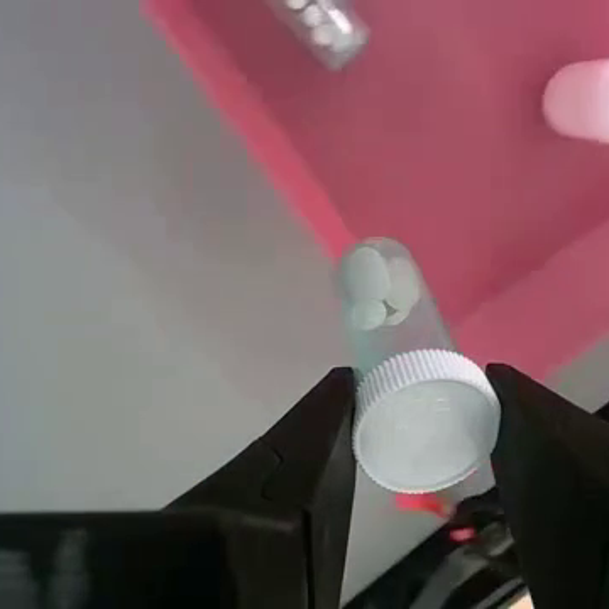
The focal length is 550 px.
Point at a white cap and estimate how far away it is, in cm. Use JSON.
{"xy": [425, 432], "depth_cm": 9.7}
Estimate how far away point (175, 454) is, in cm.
29.8
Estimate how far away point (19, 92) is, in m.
0.23
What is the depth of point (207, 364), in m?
0.28
